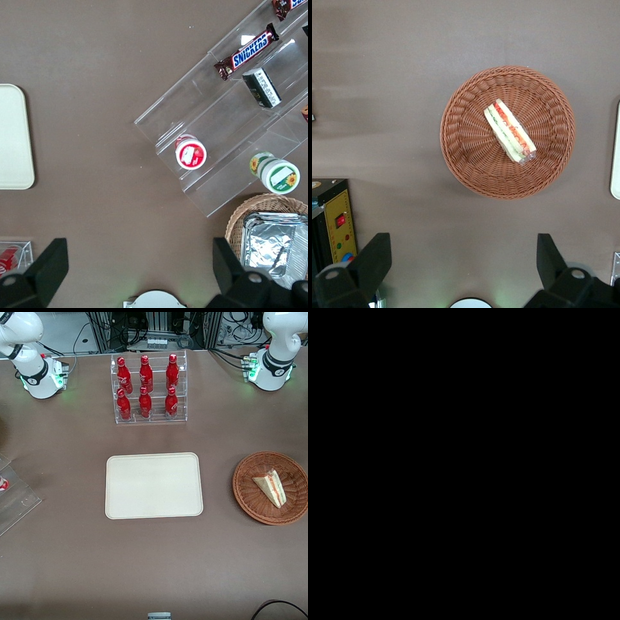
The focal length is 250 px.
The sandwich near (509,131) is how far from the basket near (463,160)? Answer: 0.146 meters
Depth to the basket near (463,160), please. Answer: 0.590 meters
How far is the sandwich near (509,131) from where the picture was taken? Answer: 0.494 meters
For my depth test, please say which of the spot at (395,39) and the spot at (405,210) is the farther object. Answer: The spot at (405,210)
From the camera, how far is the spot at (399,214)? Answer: 0.657 meters
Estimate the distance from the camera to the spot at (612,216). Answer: 0.615 meters
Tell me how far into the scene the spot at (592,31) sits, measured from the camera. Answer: 0.523 meters
